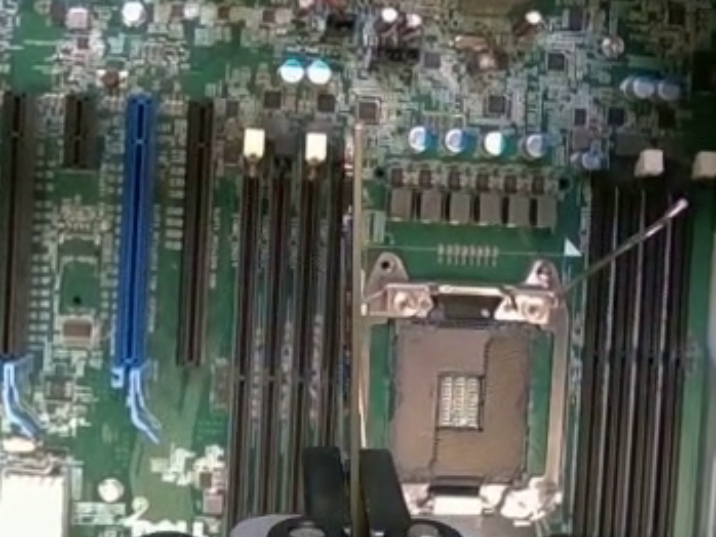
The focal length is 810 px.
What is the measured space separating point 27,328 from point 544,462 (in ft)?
0.617

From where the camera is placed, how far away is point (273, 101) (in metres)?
0.276

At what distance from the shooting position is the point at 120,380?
0.858 ft

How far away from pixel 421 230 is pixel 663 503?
0.133m

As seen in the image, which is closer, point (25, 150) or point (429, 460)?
point (25, 150)

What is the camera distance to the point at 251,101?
0.902ft

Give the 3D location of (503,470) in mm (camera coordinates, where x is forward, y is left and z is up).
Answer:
(296, -51, -72)

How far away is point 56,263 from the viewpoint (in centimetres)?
26.9

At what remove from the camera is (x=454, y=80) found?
285 mm

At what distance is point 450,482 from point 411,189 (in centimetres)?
10.4

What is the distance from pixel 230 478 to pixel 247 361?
0.134ft

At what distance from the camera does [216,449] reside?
0.282 meters

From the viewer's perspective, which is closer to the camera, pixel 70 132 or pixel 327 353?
pixel 70 132

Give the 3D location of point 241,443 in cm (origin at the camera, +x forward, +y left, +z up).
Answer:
(28.0, 4.1, -6.1)

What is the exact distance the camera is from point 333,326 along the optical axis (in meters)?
0.283

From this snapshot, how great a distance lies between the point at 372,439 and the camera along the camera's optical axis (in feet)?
0.942

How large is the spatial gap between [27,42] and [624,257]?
22.1 cm

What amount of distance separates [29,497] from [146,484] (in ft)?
0.129

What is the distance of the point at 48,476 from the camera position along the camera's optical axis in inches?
10.67

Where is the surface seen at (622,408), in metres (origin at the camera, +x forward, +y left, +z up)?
(0.302, -0.094, -0.050)

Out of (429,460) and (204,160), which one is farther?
(429,460)
